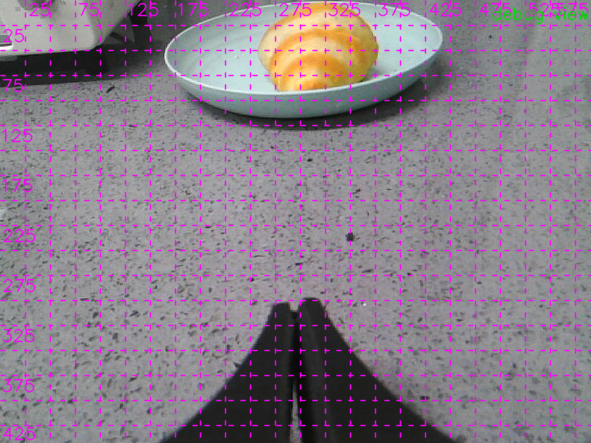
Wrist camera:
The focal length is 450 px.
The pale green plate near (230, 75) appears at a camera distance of 13.8in.
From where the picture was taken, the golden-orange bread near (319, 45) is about 11.4in away.
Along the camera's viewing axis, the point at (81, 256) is 8.0in out.
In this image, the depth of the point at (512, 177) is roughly 8.9in.
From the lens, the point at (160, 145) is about 10.9in away.
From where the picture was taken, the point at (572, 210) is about 8.0in away.
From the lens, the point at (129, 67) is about 15.3in away.
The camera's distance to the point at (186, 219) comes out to 8.6in.
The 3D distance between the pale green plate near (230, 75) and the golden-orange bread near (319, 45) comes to 3.6in.
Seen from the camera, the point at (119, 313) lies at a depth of 6.9in.
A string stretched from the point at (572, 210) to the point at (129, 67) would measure 13.7in.
